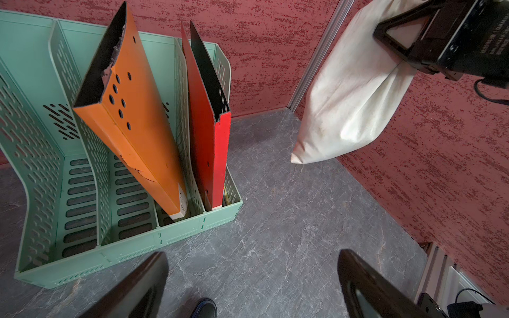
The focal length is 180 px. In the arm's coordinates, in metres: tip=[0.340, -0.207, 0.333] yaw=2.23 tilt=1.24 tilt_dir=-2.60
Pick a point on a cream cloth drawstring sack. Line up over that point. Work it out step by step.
Cream cloth drawstring sack: at (350, 105)
Spot straight below the gripper: (201, 309)
Offset right in the image ≈ 0.140 m
Offset up in the image ≈ 0.190 m
Image right, in the arm's axes = (cos(yaw), sin(yaw)) = (cos(2.23), sin(2.23)) = (-0.612, 0.790)
Image up, in the arm's axes = (-sin(yaw), cos(yaw)) = (-0.790, -0.612)
Move = offset right · image right + offset up · image up = 0.140 · (-0.612, 0.790) + 0.190 · (-0.790, -0.612) = (-0.236, -0.006) m
New position = tip + move = (0.340, -0.207) + (-0.236, -0.006) = (0.104, -0.213) m
Distance to move = √((-0.236)² + (-0.006)²) = 0.236 m
Lined up already (within 0.02 m)? 0.236 ≥ 0.02, so no
